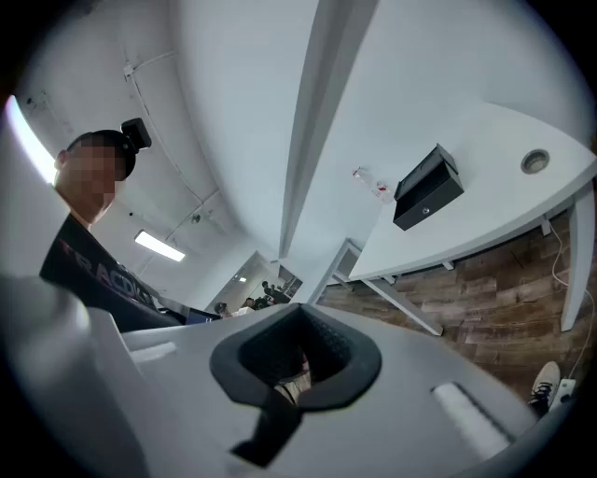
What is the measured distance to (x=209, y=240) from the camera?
3.479 metres

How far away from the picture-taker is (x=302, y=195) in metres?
1.362

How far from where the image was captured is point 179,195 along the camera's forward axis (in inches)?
76.92

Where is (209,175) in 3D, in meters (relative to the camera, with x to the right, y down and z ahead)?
(-1.636, -1.102, 2.191)

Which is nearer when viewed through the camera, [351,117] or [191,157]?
[351,117]

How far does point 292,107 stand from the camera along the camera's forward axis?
60.3 cm

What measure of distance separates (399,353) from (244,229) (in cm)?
382.5

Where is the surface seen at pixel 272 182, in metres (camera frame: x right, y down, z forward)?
(-0.249, -0.507, 1.258)

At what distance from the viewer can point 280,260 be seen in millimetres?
3586

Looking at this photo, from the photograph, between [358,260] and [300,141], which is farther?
[300,141]

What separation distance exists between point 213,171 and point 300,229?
180.7 centimetres

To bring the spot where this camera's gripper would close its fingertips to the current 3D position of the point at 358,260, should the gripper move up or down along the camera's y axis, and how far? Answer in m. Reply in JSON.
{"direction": "down", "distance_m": 0.065}

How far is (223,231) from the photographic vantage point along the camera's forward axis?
11.781ft

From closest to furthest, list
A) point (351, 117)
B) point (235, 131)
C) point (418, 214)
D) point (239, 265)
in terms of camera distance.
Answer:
point (418, 214) < point (351, 117) < point (235, 131) < point (239, 265)

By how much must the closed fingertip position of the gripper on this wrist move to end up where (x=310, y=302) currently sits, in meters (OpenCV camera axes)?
(0.092, 0.463, 0.939)

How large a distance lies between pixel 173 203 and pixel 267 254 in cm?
242.6

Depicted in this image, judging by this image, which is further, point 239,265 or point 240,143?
point 239,265

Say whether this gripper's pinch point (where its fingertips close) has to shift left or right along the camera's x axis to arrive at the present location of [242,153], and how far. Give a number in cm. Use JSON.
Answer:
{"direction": "left", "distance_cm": 55.8}

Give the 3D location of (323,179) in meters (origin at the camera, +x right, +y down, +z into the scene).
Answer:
(0.189, -0.451, 1.063)

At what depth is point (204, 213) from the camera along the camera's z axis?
273.1cm

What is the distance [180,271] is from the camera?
2.954 m

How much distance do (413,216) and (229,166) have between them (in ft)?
6.264

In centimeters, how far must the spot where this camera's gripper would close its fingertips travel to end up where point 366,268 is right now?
50.6

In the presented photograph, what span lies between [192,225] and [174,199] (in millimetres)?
848

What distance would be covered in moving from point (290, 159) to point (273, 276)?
177.71 inches

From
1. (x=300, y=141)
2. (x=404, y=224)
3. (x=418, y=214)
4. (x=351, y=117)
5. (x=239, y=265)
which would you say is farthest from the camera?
(x=239, y=265)

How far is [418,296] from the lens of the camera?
935 mm
